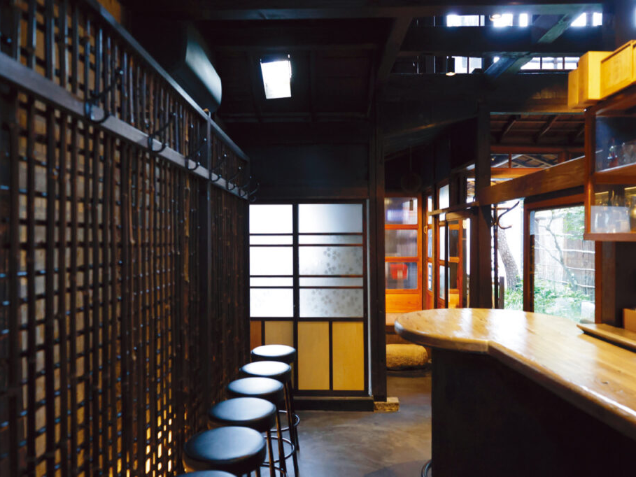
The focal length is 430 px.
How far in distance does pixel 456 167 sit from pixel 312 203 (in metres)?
2.17

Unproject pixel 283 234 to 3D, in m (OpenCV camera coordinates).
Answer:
(-0.45, -0.05, 5.46)

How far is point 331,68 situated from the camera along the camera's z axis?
463 centimetres

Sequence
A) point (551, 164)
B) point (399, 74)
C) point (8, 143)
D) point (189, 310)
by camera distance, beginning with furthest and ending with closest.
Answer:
point (551, 164), point (399, 74), point (189, 310), point (8, 143)

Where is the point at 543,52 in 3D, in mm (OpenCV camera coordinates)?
(2194, -1810, 4170)

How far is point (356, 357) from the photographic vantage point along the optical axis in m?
5.31

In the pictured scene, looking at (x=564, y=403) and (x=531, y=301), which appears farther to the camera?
(x=531, y=301)

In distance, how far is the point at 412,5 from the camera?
2.98 meters

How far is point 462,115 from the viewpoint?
531cm

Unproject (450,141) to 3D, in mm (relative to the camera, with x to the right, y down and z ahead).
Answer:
(1951, -1430, 6313)

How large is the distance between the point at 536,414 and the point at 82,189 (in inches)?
110

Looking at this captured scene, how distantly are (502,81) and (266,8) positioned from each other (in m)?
3.47

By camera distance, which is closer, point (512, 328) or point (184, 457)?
point (184, 457)

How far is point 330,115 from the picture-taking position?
17.0 ft

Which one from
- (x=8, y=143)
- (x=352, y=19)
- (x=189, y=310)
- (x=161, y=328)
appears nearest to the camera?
(x=8, y=143)

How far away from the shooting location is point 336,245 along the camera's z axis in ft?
17.8

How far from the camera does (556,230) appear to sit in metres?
4.29

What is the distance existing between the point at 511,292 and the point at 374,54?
394cm

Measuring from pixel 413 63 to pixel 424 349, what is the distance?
431 cm

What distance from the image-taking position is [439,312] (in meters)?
3.41

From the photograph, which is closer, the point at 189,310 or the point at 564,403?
the point at 564,403

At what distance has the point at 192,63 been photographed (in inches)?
115

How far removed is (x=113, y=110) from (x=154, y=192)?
0.57 meters
